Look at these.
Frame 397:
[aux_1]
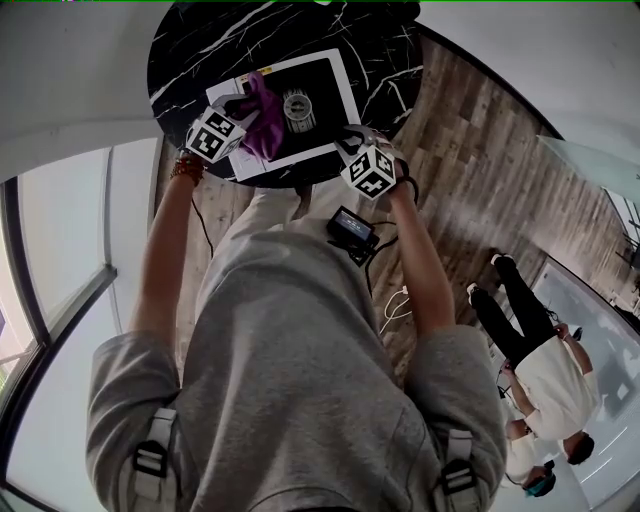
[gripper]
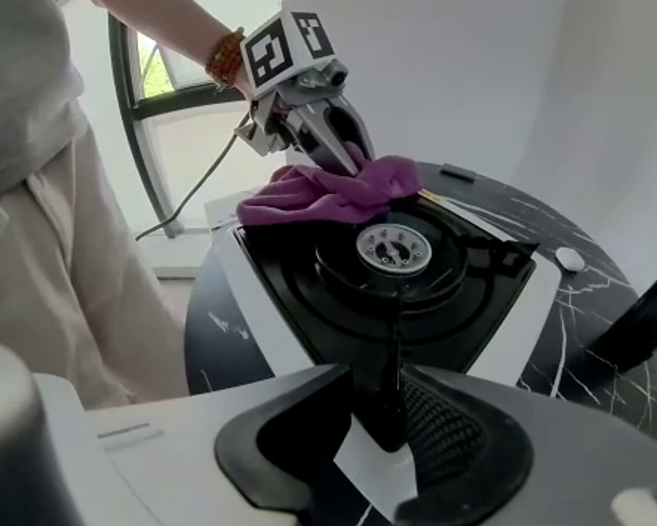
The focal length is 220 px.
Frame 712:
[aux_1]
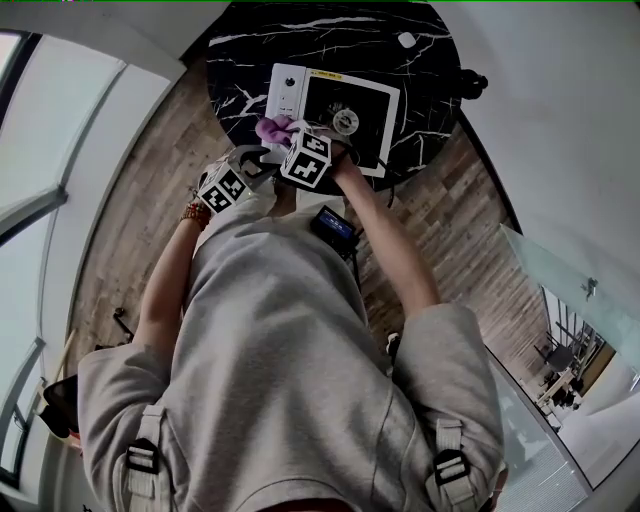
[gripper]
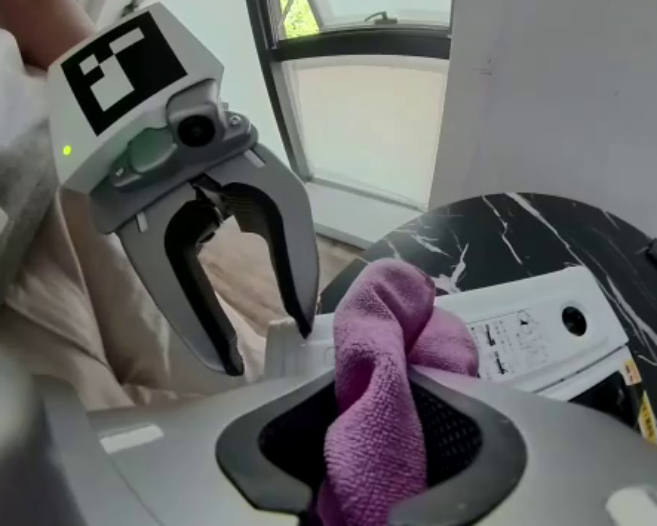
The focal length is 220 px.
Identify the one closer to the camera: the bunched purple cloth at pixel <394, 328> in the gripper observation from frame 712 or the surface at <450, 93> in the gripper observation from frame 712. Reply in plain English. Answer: Looks like the bunched purple cloth at pixel <394, 328> in the gripper observation from frame 712.
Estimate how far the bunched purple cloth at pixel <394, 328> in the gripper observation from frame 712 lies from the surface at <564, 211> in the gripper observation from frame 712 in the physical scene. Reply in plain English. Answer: Looks like 40.2 centimeters.
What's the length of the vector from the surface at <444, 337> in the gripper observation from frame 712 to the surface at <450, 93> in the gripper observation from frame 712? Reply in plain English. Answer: Looks like 61.2 centimeters.
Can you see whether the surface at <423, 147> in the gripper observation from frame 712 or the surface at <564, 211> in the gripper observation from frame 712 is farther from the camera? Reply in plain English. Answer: I think the surface at <423, 147> in the gripper observation from frame 712.
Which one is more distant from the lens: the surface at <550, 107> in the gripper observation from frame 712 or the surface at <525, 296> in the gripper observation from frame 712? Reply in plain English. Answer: The surface at <550, 107> in the gripper observation from frame 712 is farther.
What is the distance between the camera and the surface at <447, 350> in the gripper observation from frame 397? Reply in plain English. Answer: Maybe 11.7 centimeters.
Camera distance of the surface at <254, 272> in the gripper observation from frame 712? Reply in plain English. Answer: Maybe 129.9 centimeters.
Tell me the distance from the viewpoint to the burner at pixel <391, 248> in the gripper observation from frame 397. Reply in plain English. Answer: Approximately 19.9 centimeters.
